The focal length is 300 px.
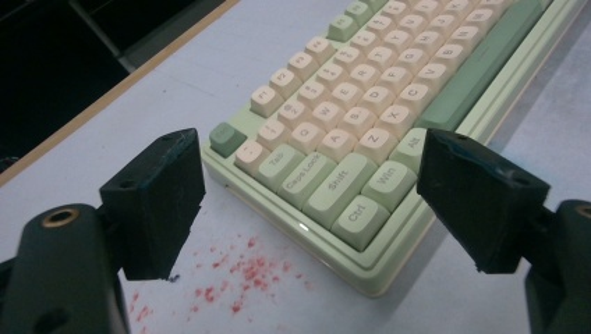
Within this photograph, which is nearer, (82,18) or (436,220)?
(436,220)

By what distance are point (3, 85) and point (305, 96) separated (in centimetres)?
172.6

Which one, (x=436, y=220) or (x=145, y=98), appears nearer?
(x=436, y=220)

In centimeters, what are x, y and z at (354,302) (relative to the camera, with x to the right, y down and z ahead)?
(2.7, 6.3, 14.0)

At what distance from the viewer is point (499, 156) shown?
8.2 cm

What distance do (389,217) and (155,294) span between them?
0.143 meters

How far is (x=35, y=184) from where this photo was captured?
0.313 meters

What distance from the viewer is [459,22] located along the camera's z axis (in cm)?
19.6

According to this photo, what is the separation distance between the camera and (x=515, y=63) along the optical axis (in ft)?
0.545

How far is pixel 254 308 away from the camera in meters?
0.154

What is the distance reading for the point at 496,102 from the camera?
0.156m

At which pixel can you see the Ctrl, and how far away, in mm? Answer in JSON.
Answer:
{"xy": [360, 221], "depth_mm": 132}

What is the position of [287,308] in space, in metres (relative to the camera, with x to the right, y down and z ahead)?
(-0.004, 0.069, 0.148)

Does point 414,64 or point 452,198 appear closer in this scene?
point 452,198

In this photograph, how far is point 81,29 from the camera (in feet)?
4.329

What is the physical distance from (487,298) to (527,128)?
97 millimetres

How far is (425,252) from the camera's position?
0.142 meters

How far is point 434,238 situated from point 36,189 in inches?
14.44
